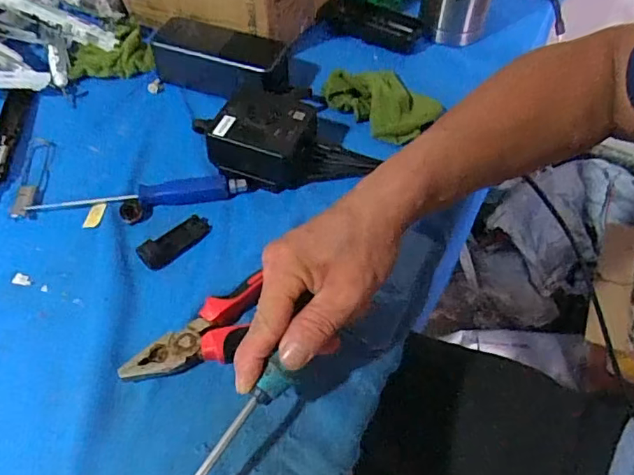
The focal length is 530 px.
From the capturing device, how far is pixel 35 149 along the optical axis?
0.486 metres

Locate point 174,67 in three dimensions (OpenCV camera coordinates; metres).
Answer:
(-0.141, -0.169, 0.530)

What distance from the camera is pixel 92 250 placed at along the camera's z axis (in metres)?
0.432

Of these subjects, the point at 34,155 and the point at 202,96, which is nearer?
the point at 34,155

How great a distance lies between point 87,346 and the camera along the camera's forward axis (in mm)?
381

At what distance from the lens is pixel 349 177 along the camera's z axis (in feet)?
1.545

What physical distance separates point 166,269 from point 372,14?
1.298ft

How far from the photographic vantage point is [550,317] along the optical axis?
1.019 metres

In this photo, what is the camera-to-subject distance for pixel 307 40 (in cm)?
58.8

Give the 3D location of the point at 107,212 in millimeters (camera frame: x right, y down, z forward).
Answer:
(-174, -21, 448)

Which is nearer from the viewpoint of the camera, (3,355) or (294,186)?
(3,355)

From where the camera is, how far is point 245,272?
411 millimetres

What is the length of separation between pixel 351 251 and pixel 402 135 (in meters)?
0.234

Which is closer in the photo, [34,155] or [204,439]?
[204,439]

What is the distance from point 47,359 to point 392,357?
0.793 ft

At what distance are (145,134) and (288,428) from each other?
0.988ft

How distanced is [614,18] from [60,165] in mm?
783

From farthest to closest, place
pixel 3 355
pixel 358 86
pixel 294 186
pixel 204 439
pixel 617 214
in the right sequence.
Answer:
pixel 617 214, pixel 358 86, pixel 294 186, pixel 3 355, pixel 204 439

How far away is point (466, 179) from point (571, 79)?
0.330 ft

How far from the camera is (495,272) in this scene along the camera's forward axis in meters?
1.053

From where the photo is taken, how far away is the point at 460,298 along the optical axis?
1072 millimetres

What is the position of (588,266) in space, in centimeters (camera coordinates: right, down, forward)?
(53.9, 5.8, 103.0)

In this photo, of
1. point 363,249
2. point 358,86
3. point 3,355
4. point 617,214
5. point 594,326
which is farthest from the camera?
point 617,214
